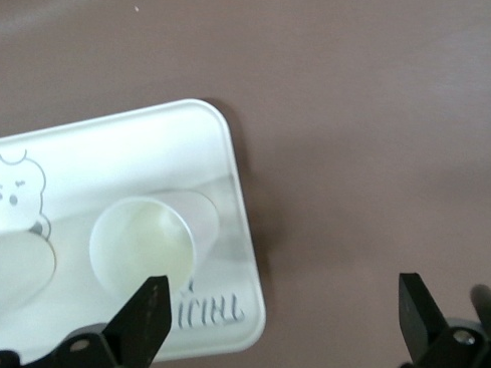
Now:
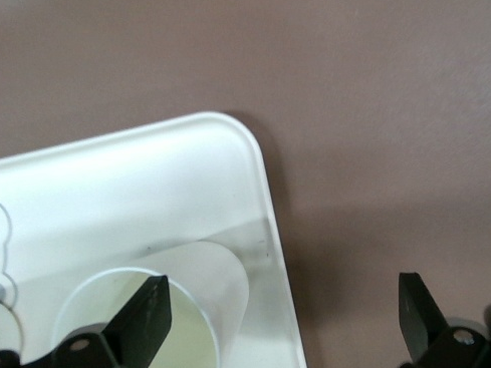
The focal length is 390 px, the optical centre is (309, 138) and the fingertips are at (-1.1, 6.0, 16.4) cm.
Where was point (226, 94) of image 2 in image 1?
[204, 86]
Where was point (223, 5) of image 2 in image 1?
[202, 20]
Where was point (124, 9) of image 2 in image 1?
[128, 21]
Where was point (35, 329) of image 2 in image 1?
[66, 254]
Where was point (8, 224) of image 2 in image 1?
[43, 178]
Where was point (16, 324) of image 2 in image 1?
[51, 250]
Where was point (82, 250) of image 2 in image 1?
[99, 196]
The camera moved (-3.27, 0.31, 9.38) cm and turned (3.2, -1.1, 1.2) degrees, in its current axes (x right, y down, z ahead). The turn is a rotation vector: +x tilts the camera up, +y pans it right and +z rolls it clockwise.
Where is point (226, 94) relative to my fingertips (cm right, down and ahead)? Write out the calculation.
In image 1: (204, 86)
Lens distortion: small
With the camera's turn undone = (204, 86) rotated by (-3.2, 1.1, -1.2) degrees = (212, 110)
Disparity in y = 110 - 94 = 16 px
Pixels from centre = 110 - 138 = -28 px
Depth = (focal length * move down - pixels from centre * move ahead) / disparity = (390 * 0.31 - (-28) * 9.38) / 16 = (120.9 - (-262.64)) / 16 = 383.54 / 16 = 24.0 cm
Right of the camera = (x - centre x) * depth / focal length = (226 - 309) * 24.0 / 390 = -5.1 cm
Down from the camera = (y - centre y) * depth / focal length = (94 - 138) * 24.0 / 390 = -2.7 cm
From the fingertips = (right, down, depth) - fingertips = (-5.1, -2.7, 24.0) - (-1.1, 6.0, 16.4) = (-4.0, -8.7, 7.6) cm
Would the fingertips close on that exact spot? no
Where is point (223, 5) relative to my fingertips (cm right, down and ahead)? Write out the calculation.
In image 1: (202, 20)
Lens distortion: small
With the camera's turn undone = (202, 20) rotated by (-3.2, 1.1, -1.2) degrees = (209, 46)
Disparity in y = 46 - 5 = 41 px
Pixels from centre = 46 - 138 = -92 px
Depth = (focal length * move down - pixels from centre * move ahead) / disparity = (390 * 0.31 - (-92) * 9.38) / 41 = (120.9 - (-862.96)) / 41 = 983.86 / 41 = 24.0 cm
Right of the camera: about -5.4 cm
Down from the camera: about -8.3 cm
From the fingertips = (right, down, depth) - fingertips = (-5.4, -8.3, 24.0) - (-1.1, 6.0, 16.4) = (-4.3, -14.3, 7.6) cm
Would the fingertips close on that exact spot? no
